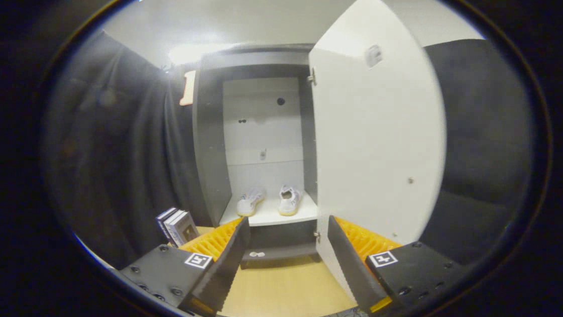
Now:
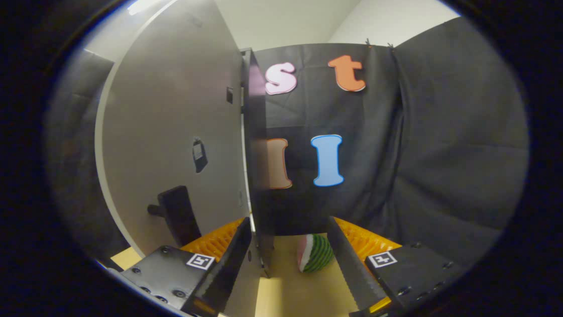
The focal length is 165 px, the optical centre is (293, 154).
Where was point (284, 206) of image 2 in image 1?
hidden
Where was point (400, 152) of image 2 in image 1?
hidden
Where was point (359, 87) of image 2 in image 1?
hidden
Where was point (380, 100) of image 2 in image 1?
hidden
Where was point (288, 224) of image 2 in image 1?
hidden
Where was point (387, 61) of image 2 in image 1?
hidden
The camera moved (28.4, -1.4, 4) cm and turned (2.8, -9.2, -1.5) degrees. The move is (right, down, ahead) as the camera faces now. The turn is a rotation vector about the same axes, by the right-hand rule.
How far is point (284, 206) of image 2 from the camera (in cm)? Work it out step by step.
Match in image 1: hidden, so can't triangulate
Depth by eye ≈ 90.1 cm
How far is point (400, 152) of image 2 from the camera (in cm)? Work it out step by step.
Match in image 1: hidden, so can't triangulate
Depth by eye ≈ 71.5 cm
